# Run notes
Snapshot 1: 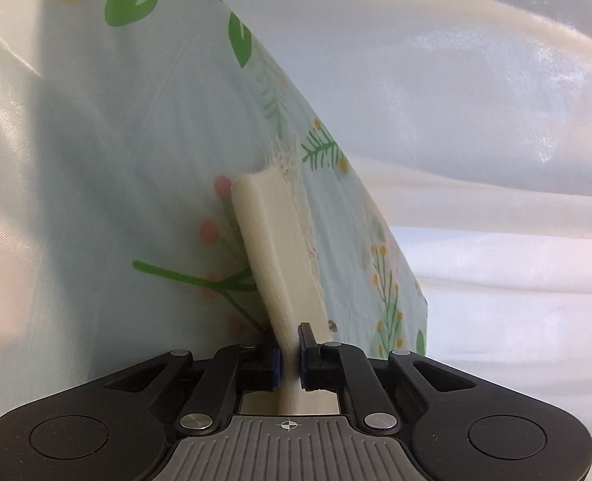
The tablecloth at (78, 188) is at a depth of 9 cm.
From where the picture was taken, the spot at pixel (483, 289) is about 42 cm away.
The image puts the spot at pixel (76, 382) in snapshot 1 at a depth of 8 cm.
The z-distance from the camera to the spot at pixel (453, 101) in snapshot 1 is 24 cm.
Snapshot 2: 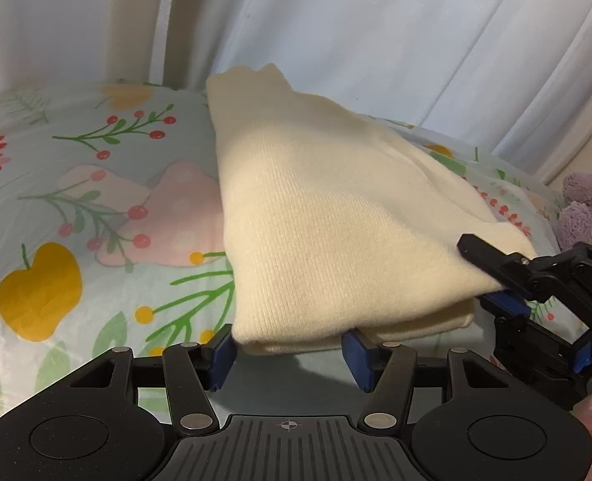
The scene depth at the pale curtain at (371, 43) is 35 cm.
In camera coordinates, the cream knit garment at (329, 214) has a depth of 15 cm.
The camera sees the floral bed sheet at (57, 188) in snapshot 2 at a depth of 17 cm.
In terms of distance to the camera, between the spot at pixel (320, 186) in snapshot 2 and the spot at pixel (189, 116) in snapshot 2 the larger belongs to the spot at pixel (189, 116) in snapshot 2.
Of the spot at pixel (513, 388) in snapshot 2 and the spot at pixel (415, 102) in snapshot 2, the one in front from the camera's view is the spot at pixel (513, 388) in snapshot 2.
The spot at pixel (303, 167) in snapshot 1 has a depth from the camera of 21 cm.
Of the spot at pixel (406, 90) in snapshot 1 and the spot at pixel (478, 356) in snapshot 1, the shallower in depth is the spot at pixel (406, 90) in snapshot 1.
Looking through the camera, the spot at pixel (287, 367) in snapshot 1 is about 11 cm away.
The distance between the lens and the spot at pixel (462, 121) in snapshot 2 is 46 cm.
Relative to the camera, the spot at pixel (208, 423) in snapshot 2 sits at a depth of 6 cm.
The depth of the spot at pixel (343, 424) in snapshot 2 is 6 cm.
